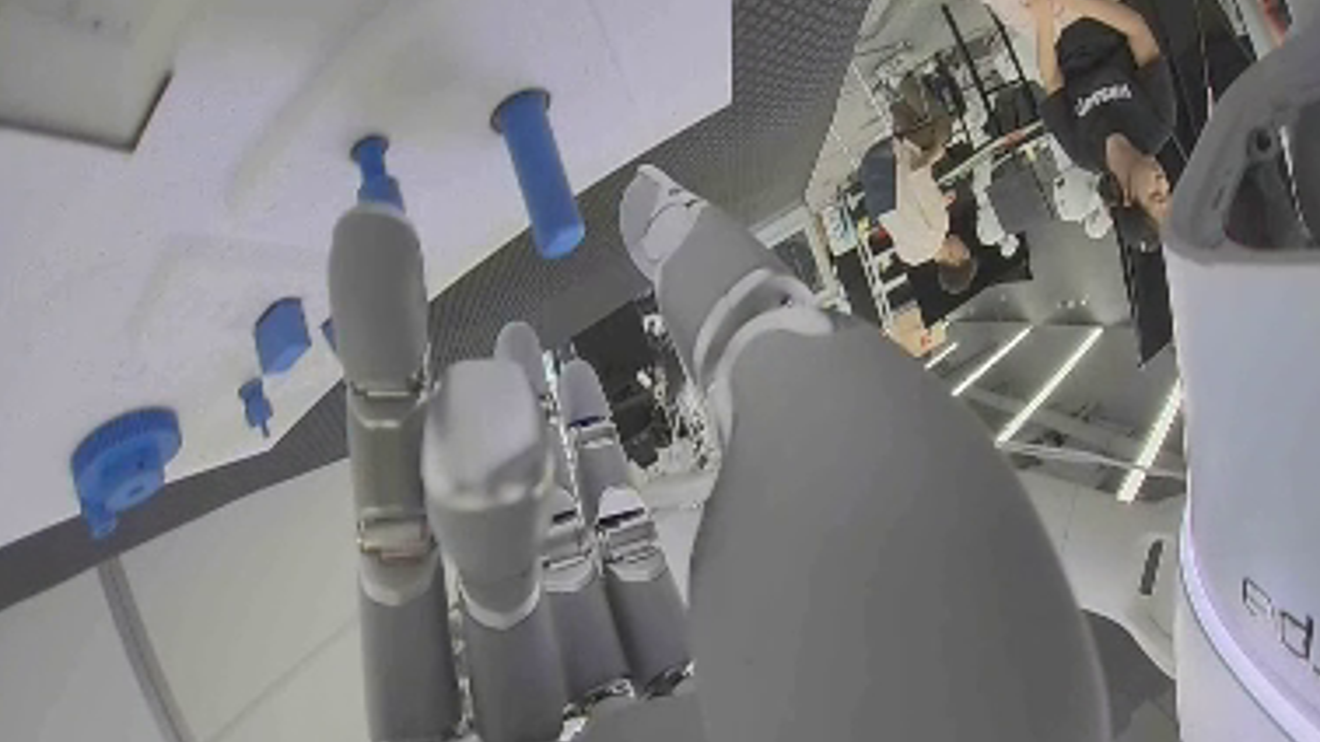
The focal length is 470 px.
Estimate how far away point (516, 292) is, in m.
0.34
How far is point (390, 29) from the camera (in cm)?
7.8
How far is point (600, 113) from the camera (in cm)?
17.4
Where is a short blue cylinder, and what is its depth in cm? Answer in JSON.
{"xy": [554, 218], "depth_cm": 13.4}
